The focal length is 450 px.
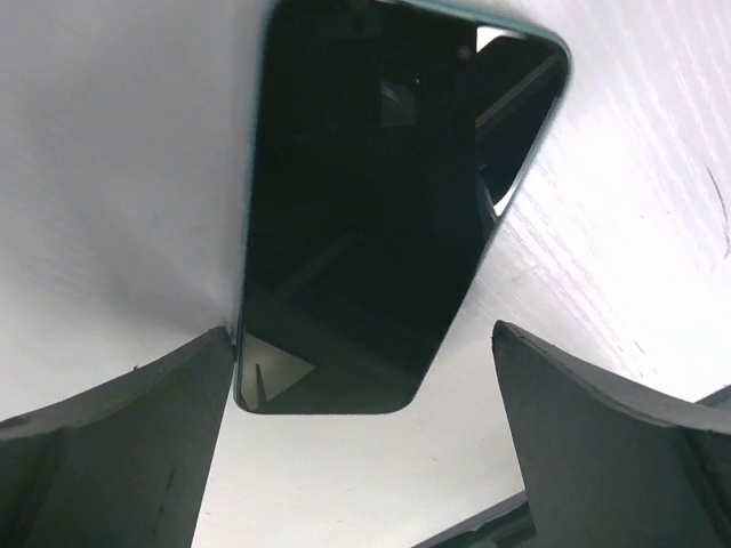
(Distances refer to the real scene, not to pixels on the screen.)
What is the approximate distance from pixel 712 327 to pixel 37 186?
0.823 ft

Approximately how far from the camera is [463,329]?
0.168m

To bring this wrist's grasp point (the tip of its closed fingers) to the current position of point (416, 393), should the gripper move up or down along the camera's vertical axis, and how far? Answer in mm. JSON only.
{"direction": "down", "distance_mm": 30}

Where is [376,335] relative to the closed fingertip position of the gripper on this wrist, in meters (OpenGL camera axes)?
(0.005, -0.002, -0.006)

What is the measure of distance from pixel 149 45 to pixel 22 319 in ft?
0.306

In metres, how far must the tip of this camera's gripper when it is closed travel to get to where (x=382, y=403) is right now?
0.049

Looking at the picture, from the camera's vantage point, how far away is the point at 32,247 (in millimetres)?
118

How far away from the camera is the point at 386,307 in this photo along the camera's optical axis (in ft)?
0.483

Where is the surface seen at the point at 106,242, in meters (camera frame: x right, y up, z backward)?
(-0.071, 0.010, -0.121)

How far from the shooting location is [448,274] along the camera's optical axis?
0.143 metres

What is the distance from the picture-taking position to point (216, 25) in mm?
93

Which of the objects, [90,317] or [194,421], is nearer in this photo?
[194,421]

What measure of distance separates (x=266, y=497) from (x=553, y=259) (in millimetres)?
183

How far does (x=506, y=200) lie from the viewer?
129 mm

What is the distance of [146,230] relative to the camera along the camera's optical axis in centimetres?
12.1

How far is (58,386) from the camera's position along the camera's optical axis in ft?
0.504

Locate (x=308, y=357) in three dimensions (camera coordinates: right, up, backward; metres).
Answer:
(-0.020, -0.027, -0.158)

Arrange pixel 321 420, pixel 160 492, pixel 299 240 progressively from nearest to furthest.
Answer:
pixel 160 492
pixel 299 240
pixel 321 420

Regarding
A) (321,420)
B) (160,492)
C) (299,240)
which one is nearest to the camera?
(160,492)

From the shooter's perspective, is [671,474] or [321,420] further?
[321,420]

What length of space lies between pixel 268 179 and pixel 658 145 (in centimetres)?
11.2

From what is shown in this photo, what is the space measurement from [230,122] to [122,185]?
0.106ft

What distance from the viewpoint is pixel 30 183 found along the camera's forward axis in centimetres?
10.7

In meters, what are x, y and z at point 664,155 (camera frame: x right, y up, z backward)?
(0.088, 0.037, -0.131)

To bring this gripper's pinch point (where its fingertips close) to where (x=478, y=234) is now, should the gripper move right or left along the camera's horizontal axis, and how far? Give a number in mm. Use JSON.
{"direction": "right", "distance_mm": 35}

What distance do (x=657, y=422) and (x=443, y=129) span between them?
7.8 cm

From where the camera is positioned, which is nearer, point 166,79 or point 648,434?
point 648,434
